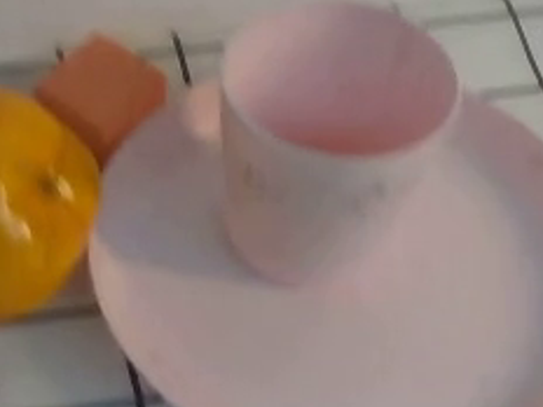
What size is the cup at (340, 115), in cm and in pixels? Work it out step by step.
True span ≈ 9.4 cm
Opposite edges: (340, 1), (340, 265)
Span in the image = 265 − 1 = 264 px
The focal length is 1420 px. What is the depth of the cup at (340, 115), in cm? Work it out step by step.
Depth = focal length × true span / span in the image = 1420 × 9.4 / 264 = 50.6 cm
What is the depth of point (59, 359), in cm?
50.1
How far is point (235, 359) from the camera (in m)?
0.503
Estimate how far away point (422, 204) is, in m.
0.557
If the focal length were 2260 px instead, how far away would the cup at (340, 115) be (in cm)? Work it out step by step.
Depth = focal length × true span / span in the image = 2260 × 9.4 / 264 = 80.5 cm
